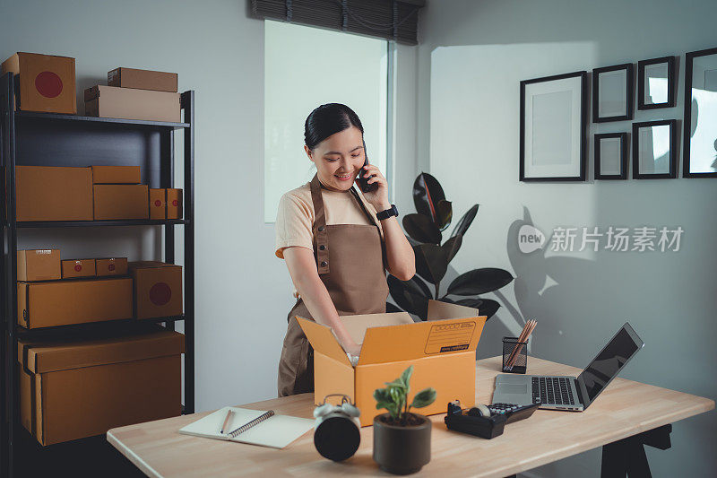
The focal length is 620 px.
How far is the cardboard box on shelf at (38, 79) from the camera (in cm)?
255.1
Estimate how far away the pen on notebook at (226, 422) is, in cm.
163.7
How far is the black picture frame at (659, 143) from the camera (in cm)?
275.3
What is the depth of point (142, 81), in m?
2.834
